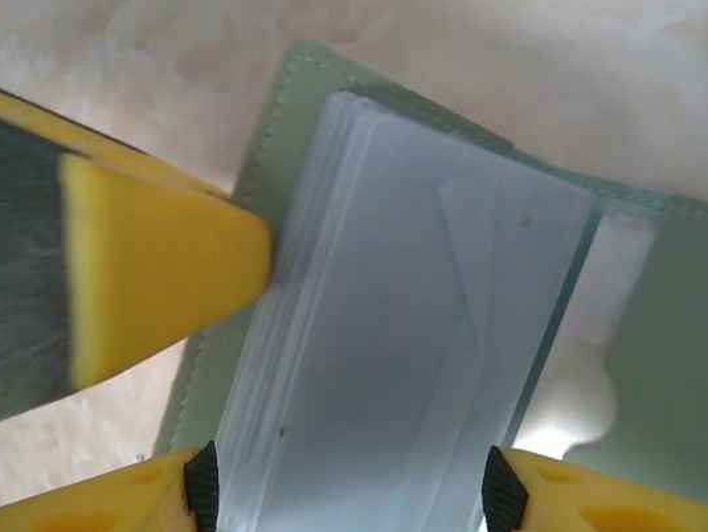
> Could you work out the distance between pixel 226,507 and pixel 158,115 in m? Roughly is fine.
About 0.17 m.
> In this image, which is closer: pixel 508,69 or pixel 293,346?
Pixel 293,346.
> From where this photo was taken, how far away is pixel 451,237 in m? Roughly is fine.
About 0.11 m.
> Given pixel 158,115 and pixel 226,507, return the one farther from the camera.
Pixel 158,115.
> How much distance separates the camera from pixel 54,46 in m? Roughly is fine.
About 0.27 m.
> Depth estimate for pixel 98,46, please. Use m. Roughly is fine.
About 0.24 m.
